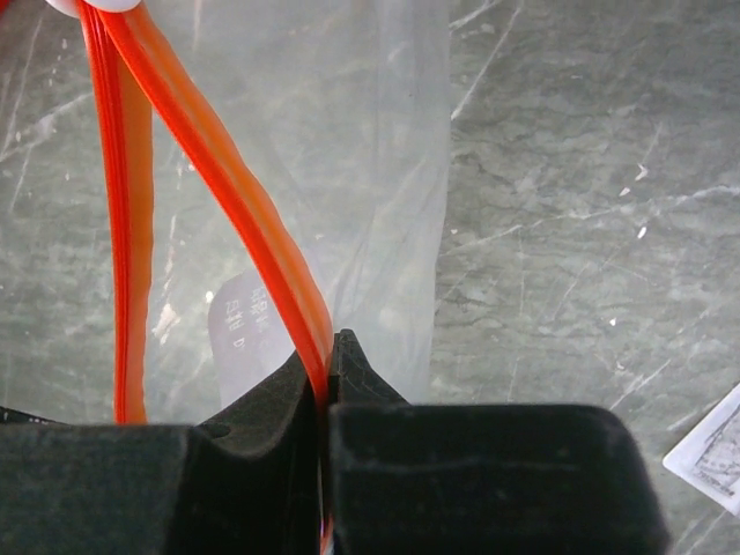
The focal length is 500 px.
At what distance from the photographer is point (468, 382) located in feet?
1.29

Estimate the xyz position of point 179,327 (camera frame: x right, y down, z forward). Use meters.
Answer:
(-0.157, 0.041, 0.407)

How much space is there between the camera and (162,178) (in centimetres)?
37.6

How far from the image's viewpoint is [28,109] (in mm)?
373

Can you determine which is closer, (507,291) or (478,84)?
(478,84)

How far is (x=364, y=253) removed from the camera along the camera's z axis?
14.85 inches

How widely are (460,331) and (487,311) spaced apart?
2.5 centimetres

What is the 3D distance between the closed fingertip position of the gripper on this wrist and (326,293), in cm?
23.9

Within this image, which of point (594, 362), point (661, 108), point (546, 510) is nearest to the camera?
point (546, 510)

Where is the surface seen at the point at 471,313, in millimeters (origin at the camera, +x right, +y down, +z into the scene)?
(76, 27, 381)

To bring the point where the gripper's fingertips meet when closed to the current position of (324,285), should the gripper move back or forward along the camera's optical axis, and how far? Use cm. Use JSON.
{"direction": "forward", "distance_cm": 23.6}

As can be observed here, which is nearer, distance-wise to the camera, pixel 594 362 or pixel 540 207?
pixel 540 207

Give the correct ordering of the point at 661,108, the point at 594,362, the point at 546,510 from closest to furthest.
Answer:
1. the point at 546,510
2. the point at 661,108
3. the point at 594,362

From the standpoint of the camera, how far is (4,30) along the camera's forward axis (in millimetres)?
359

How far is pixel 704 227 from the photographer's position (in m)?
0.35

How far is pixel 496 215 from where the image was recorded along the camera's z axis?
0.36 metres

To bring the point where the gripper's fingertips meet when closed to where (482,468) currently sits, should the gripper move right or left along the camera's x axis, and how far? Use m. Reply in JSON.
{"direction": "right", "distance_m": 0.019}

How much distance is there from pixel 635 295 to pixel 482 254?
0.369 feet

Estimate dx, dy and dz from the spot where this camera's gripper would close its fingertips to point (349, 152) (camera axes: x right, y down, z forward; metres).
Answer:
(-0.003, -0.108, 0.210)

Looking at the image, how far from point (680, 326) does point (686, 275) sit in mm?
38

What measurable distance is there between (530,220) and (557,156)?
4.7 cm

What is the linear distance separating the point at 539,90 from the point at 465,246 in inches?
4.56

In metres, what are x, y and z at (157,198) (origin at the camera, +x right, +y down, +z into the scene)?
(-0.164, -0.061, 0.380)

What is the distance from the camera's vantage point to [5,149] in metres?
0.38

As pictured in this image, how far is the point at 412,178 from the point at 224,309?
0.587 feet

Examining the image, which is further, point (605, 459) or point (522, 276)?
point (522, 276)

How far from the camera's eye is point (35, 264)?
1.330 feet
